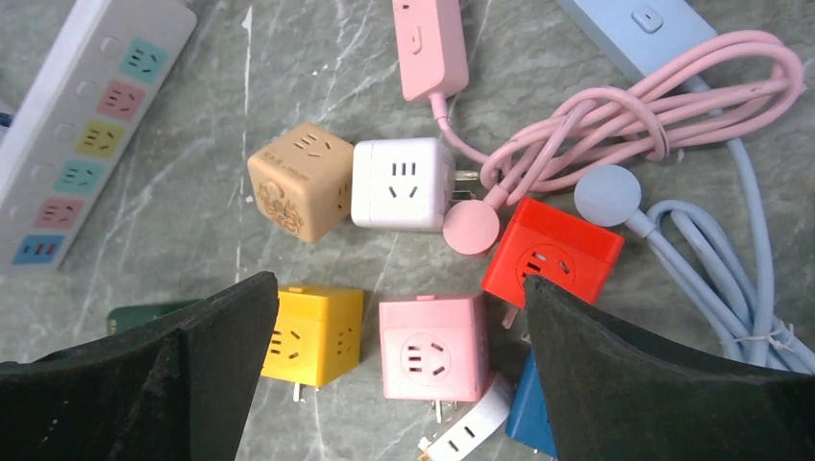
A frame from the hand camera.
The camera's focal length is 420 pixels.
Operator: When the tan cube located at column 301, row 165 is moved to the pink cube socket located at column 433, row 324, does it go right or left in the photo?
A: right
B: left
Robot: A
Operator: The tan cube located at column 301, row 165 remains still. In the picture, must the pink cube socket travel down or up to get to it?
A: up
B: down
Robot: A
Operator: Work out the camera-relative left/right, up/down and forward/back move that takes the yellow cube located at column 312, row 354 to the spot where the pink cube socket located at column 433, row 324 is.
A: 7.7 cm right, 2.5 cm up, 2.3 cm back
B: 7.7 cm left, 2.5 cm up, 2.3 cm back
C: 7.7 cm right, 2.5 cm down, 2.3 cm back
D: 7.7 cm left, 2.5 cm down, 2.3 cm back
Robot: A
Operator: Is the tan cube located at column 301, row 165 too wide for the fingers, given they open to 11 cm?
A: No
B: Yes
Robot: A
